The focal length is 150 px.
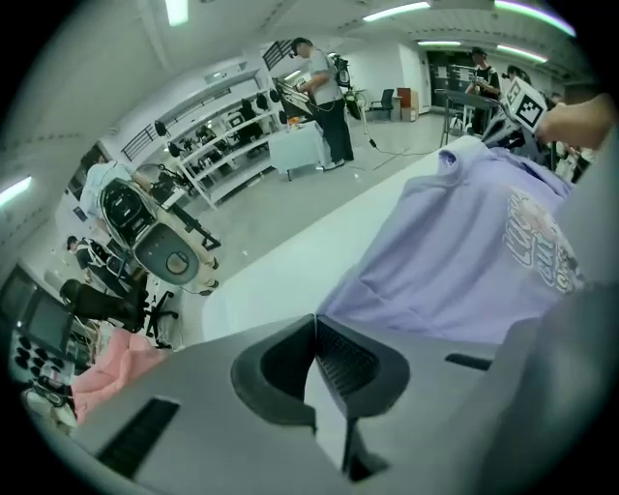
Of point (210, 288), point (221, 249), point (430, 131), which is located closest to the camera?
point (210, 288)

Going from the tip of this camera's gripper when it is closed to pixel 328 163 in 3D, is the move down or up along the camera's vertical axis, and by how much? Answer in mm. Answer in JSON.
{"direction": "up", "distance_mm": 1204}

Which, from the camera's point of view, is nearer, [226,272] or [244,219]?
[226,272]

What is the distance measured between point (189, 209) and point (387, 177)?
403.8cm

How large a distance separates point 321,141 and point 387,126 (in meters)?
2.937

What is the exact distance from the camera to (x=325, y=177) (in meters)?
1.882

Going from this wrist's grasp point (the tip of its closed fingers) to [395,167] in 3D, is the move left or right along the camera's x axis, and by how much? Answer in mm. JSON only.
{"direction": "right", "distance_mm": 1059}

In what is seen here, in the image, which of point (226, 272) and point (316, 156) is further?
point (316, 156)

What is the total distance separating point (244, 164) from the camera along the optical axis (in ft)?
9.675

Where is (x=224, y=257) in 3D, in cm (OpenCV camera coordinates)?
(-96.4, 14.1, 145.2)

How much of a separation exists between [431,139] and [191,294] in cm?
455.2

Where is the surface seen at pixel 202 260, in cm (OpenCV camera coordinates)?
(-110.5, 15.9, 125.5)

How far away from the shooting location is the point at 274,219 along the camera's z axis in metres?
1.611

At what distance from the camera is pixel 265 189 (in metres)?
2.181

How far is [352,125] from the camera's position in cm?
354.3

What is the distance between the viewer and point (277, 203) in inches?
70.95

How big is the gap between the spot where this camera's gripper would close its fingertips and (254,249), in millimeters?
1415

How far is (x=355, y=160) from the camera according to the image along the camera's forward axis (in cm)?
201.1

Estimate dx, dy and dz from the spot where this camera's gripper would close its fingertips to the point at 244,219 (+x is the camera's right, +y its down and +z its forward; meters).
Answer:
(-0.913, -0.380, 1.691)

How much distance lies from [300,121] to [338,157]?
1.366 m

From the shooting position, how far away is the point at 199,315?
3.477ft

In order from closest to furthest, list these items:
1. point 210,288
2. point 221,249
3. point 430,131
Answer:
point 210,288
point 221,249
point 430,131

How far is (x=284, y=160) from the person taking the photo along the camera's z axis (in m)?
1.806

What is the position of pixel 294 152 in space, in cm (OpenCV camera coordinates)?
(-24.5, -121.9, 172.7)

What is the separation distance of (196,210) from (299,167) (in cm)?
237.6

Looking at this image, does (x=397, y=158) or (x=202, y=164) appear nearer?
(x=397, y=158)

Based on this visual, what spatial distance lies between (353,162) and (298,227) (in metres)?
1.390
